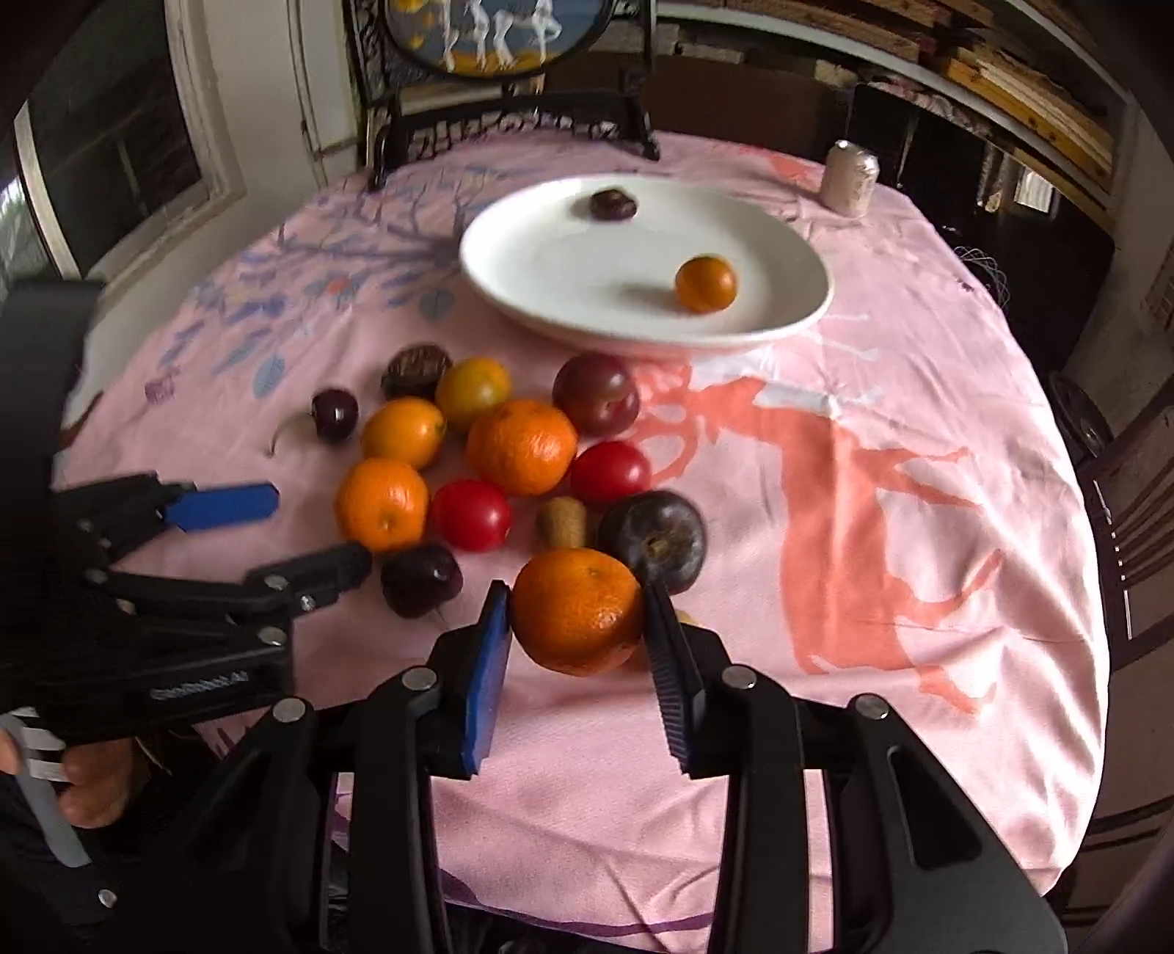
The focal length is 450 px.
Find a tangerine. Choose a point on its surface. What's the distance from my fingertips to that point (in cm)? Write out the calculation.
Where the fingertips would meet: at (584, 603), depth ~ 12.9 cm
Tangerine: at (573, 624), depth ~ 10.7 cm
Forward = object depth - fingertip depth = 10.7 - 12.9 = -2.2 cm
Right of the fingertips ~ -0.3 cm
Down from the fingertips ~ -0.1 cm
Distance = sqrt(forward**2 + right**2 + down**2) = sqrt((-2.2)**2 + (-0.3)**2 + (-0.1)**2) = 2.2 cm
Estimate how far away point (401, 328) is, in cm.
27.0
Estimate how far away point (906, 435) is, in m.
0.21
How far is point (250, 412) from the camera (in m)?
0.23
